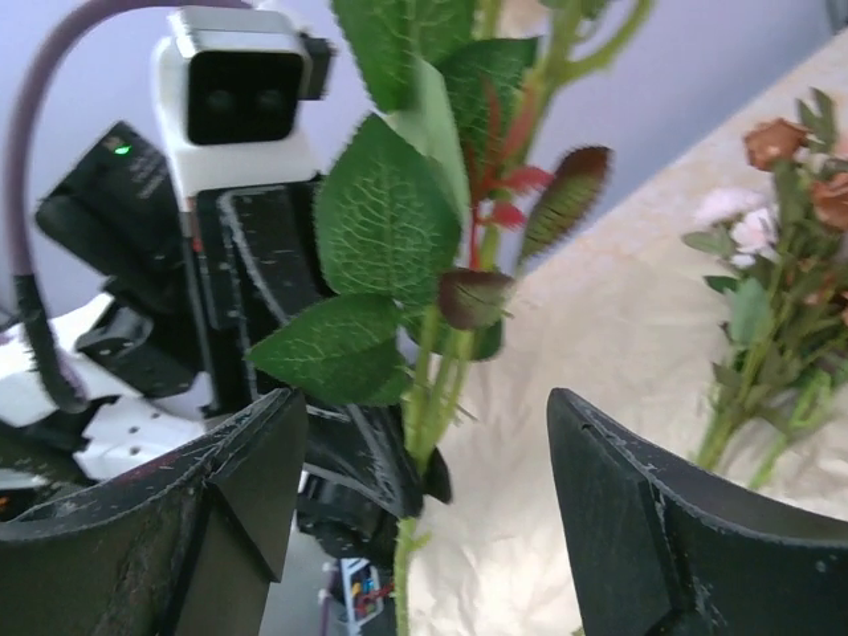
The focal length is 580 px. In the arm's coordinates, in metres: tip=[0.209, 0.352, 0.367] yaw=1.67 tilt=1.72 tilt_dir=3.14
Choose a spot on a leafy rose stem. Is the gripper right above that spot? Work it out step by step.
Leafy rose stem: pixel (431, 403)
Going straight down, the gripper lands at: (422, 401)
Error right in the picture ≈ -0.003 m
Error up in the picture ≈ 0.007 m
Picture right, in the arm's axes = (cos(yaw), sin(yaw)) = (cos(1.67), sin(1.67)) = (-0.099, 0.995)
Picture up, in the arm's axes = (-sin(yaw), cos(yaw)) = (-0.995, -0.099)
Move = error right · picture right + error up · picture up = -0.003 · (-0.099, 0.995) + 0.007 · (-0.995, -0.099) = (-0.007, -0.004) m
Target = tip + move = (0.209, 0.352) + (-0.007, -0.004) = (0.202, 0.348) m
Length of the move = √((-0.007)² + (-0.004)²) = 0.008 m
Lined up (within 0.02 m)? 0.008 < 0.02, so yes
